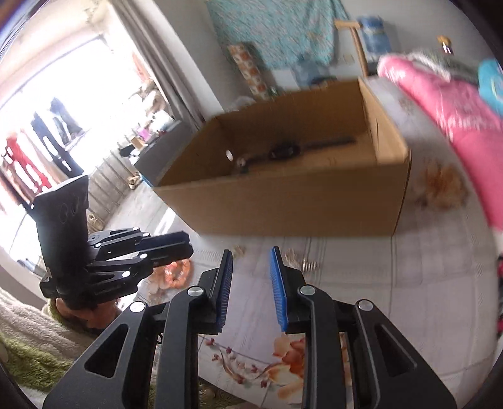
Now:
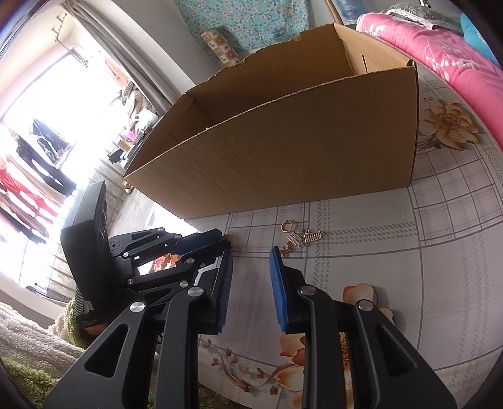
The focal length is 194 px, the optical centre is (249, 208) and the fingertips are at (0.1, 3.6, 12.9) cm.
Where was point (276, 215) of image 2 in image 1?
[282, 244]
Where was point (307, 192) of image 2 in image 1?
[310, 229]
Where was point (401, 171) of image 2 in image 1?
[386, 225]
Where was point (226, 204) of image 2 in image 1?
[240, 228]
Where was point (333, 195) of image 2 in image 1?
[330, 234]
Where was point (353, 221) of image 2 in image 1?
[342, 259]
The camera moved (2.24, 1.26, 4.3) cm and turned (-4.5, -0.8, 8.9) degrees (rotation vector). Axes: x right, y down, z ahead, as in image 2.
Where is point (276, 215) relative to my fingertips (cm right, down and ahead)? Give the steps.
Match in image 1: (282, 244)
Lens distortion: too large to triangulate
Depth ≈ 19.6 cm
Right of the camera = (x − centre x) × depth / focal length = (276 − 249) × 19.6 / 194 = 2.7 cm
Down from the camera = (y − centre y) × depth / focal length = (215 − 208) × 19.6 / 194 = 0.7 cm
Offset = (right, down, depth) − fingertips = (2.7, 0.7, 19.6) − (0.1, 3.6, 12.9) = (2.6, -2.9, 6.7) cm
Would closing now pinch that exact spot? no
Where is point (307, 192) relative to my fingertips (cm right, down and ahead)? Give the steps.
Match in image 1: (310, 229)
Lens distortion: too large to triangulate
Depth ≈ 16.7 cm
Right of the camera ≈ 5.2 cm
Down from the camera ≈ -1.4 cm
Offset = (right, down, depth) − fingertips = (5.2, -1.4, 16.7) − (0.1, 3.6, 12.9) = (5.1, -5.0, 3.8) cm
Would closing now pinch that exact spot? no
